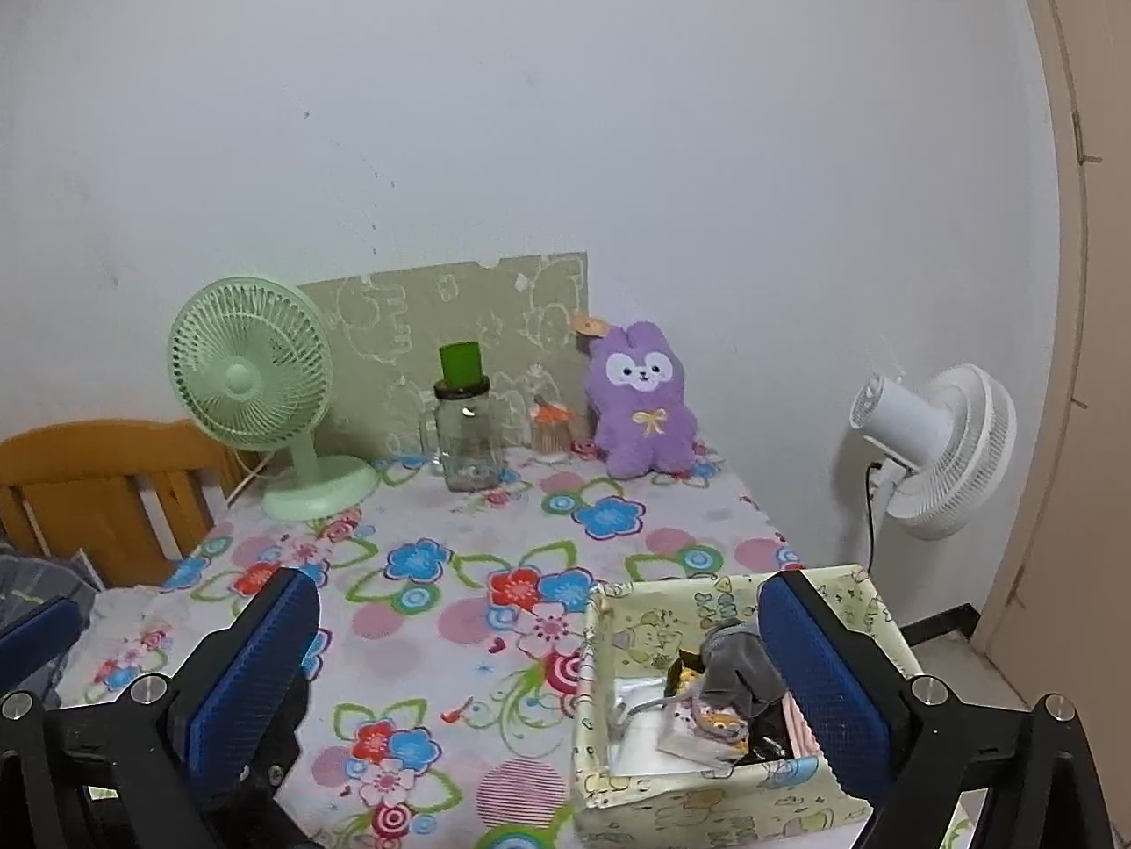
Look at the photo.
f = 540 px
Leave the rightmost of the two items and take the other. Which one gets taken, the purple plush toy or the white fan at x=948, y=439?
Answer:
the purple plush toy
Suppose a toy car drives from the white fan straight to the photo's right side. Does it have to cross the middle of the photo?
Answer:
no
